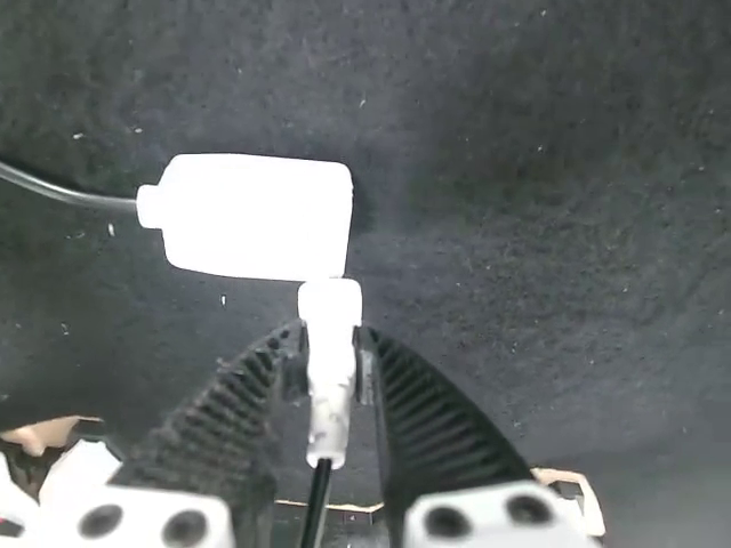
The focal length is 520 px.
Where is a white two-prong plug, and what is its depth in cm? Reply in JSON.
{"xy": [330, 372], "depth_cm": 12.8}
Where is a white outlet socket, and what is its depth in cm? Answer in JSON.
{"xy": [256, 217], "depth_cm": 13.3}
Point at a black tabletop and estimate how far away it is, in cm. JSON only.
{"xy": [548, 170], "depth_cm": 14.6}
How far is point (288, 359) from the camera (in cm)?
11.6
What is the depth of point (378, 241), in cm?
16.0
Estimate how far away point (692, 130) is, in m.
0.140
